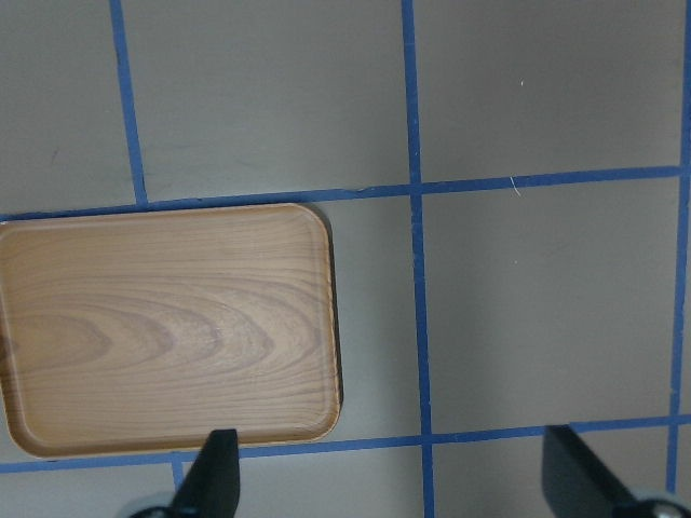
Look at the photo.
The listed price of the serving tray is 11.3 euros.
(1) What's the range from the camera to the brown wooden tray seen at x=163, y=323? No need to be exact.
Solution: 46 cm
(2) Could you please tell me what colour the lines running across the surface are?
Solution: The lines are blue.
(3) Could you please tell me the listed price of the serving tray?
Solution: 11.3 euros
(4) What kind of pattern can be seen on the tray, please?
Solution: A wood grain pattern
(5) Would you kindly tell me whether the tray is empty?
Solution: Yes, it is empty.
